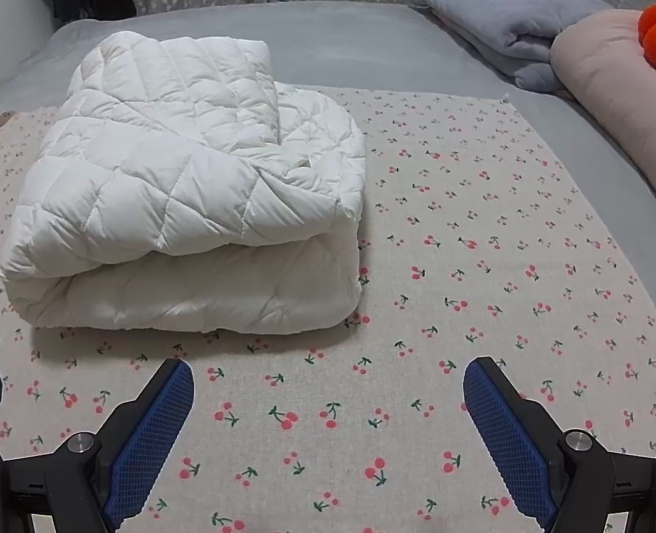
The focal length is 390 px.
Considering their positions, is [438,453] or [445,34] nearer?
[438,453]

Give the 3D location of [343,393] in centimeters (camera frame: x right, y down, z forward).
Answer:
(0.8, 7.1, 21.0)

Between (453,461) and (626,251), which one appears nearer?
(453,461)

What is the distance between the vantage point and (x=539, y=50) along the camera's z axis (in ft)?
1.837

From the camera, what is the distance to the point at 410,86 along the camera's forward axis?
51.4 cm

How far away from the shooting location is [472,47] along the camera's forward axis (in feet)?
2.478

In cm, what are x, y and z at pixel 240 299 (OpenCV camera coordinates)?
(-4.9, 1.9, 21.3)

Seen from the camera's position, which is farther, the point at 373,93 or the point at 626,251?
the point at 373,93

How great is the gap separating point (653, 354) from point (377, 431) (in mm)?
216

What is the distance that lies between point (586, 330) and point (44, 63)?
1.230 meters

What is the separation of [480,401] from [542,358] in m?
0.150

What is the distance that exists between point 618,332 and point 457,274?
13.5 centimetres

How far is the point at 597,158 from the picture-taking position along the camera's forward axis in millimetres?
399

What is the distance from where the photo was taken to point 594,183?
0.352 metres

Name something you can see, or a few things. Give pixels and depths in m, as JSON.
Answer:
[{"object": "grey bed", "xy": [328, 37], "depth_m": 0.721}]

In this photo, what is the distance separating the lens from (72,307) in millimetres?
198

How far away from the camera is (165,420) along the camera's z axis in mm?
87

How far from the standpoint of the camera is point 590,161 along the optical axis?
1.279ft
